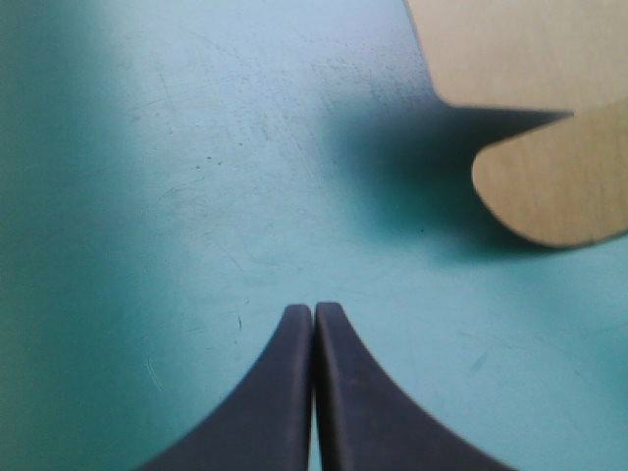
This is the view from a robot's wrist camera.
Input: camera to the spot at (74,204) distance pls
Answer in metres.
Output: 0.344m
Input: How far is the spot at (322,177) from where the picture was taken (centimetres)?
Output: 38.2cm
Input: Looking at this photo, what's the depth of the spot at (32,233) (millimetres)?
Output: 325mm
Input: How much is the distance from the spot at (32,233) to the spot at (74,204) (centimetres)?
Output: 3.2cm
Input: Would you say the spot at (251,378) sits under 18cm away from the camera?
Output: yes
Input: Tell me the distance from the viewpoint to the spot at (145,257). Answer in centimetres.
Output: 31.9cm
